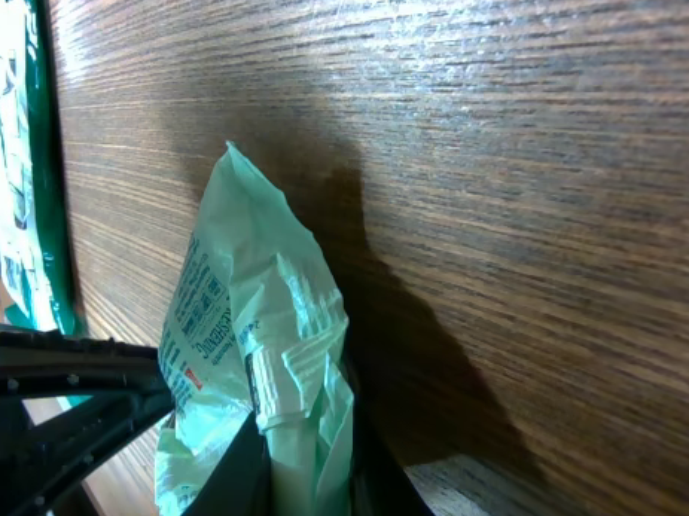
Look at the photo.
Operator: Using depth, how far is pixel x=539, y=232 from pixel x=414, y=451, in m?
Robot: 0.052m
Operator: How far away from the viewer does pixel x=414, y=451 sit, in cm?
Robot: 9.6cm
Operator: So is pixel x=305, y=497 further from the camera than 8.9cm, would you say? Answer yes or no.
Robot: no
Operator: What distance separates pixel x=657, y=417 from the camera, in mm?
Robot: 63mm
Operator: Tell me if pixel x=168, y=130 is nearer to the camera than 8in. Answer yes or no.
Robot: yes
